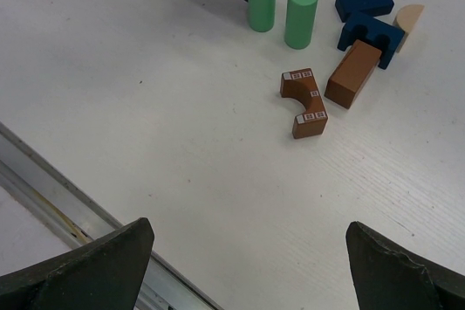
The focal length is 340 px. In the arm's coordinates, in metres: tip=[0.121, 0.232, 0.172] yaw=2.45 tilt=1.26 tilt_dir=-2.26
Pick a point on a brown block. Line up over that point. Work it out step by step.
Brown block: pixel (346, 81)
Where the gripper would land: (257, 276)
Gap right in the image ≈ 0.085 m
Gap up in the image ≈ 0.179 m
Image right, in the arm's axes = (cos(yaw), sin(yaw)) = (cos(2.45), sin(2.45)) = (-0.770, 0.638)
Image up, in the arm's axes = (-sin(yaw), cos(yaw)) = (-0.638, -0.770)
Move = gap right × image right + gap up × image up = 0.085 × (-0.770, 0.638) + 0.179 × (-0.638, -0.770) = (-0.180, -0.084) m
New position = tip + move = (0.121, 0.232) + (-0.180, -0.084) = (-0.059, 0.148) m
Distance to move = √((-0.180)² + (-0.084)²) = 0.199 m
Lined up before moving (within 0.02 m)? 0.199 ≥ 0.02, so no
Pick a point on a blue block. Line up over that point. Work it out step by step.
Blue block: pixel (373, 3)
Where the gripper would land: (257, 276)
Gap right in the image ≈ 0.128 m
Gap up in the image ≈ 0.299 m
Image right, in the arm's axes = (cos(yaw), sin(yaw)) = (cos(2.45), sin(2.45)) = (-0.770, 0.638)
Image up, in the arm's axes = (-sin(yaw), cos(yaw)) = (-0.638, -0.770)
Move = gap right × image right + gap up × image up = 0.128 × (-0.770, 0.638) + 0.299 × (-0.638, -0.770) = (-0.289, -0.149) m
New position = tip + move = (0.121, 0.232) + (-0.289, -0.149) = (-0.168, 0.083) m
Distance to move = √((-0.289)² + (-0.149)²) = 0.325 m
Lined up before moving (within 0.02 m)? 0.325 ≥ 0.02, so no
